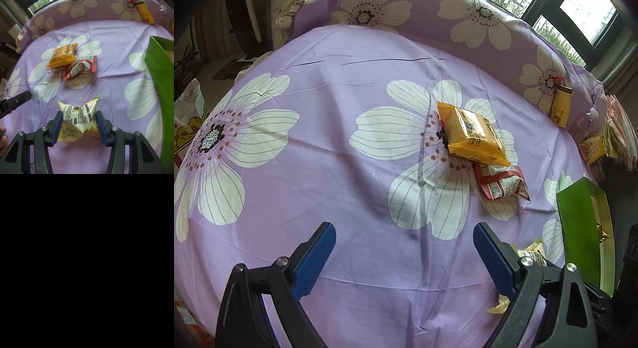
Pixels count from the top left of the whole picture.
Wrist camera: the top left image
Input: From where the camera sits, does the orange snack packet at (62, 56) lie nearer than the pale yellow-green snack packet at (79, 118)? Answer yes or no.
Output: No.
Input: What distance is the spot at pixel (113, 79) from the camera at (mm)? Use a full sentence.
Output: The spot at pixel (113, 79) is at a depth of 158 mm.
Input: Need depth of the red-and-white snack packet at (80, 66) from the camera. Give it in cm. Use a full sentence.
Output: The red-and-white snack packet at (80, 66) lies at roughly 16.5 cm from the camera.
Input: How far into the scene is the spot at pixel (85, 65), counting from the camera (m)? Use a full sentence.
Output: In camera coordinates, the spot at pixel (85, 65) has a depth of 0.160 m.
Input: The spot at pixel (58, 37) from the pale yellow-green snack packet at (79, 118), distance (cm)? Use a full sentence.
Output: The distance separating the spot at pixel (58, 37) and the pale yellow-green snack packet at (79, 118) is roughly 34.2 cm.
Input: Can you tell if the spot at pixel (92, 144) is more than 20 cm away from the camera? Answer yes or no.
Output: No.
